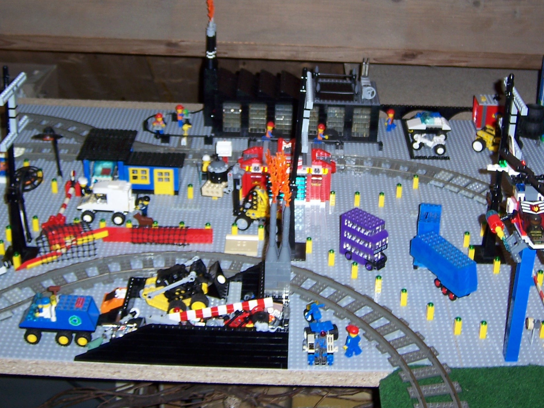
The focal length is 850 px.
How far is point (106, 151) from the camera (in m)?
1.42
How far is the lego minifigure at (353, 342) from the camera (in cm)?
106.6
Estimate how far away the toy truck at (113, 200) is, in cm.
134.3
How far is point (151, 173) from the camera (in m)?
1.40
